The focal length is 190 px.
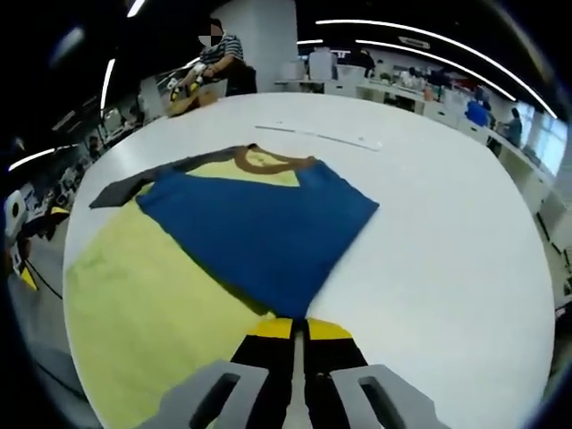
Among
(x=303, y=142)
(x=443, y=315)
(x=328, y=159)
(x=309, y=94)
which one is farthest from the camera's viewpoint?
(x=309, y=94)

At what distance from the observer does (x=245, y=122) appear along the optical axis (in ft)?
1.438

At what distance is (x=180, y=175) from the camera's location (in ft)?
0.784

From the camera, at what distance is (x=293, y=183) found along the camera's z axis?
21.6cm

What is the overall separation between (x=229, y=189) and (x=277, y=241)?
0.097 m

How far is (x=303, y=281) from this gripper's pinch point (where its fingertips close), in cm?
2.1

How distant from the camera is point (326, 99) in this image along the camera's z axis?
0.638 m

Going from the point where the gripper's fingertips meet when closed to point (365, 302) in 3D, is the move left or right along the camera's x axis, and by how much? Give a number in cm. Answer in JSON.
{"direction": "right", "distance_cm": 3.7}

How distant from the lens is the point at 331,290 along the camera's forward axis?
13.1 centimetres

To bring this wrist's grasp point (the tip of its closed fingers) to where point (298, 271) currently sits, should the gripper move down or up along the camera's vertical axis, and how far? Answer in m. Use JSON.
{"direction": "up", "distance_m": 0.026}

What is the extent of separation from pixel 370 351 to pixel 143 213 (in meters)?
0.294

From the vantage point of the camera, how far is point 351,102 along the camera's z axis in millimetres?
613

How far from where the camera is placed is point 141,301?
118mm

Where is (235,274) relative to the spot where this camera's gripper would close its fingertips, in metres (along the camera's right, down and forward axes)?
(-0.056, -0.023, 0.004)

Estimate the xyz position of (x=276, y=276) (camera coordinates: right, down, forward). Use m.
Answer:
(-0.013, 0.032, 0.130)

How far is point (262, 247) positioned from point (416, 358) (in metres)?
0.142

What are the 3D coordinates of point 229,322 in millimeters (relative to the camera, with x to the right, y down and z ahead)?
(-45, 61, 111)

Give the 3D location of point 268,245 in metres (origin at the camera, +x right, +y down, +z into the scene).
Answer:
(-0.022, 0.012, 0.148)

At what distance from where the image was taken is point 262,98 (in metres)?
0.746

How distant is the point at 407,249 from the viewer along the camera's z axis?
145 millimetres

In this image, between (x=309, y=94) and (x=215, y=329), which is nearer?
(x=215, y=329)

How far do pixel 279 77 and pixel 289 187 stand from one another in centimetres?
281.3

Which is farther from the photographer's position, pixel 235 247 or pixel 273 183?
pixel 273 183

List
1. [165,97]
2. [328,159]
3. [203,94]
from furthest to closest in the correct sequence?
[165,97] → [203,94] → [328,159]

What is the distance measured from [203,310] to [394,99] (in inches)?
189.80

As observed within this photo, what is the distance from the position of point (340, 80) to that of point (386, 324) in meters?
2.387

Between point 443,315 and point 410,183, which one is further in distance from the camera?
point 410,183
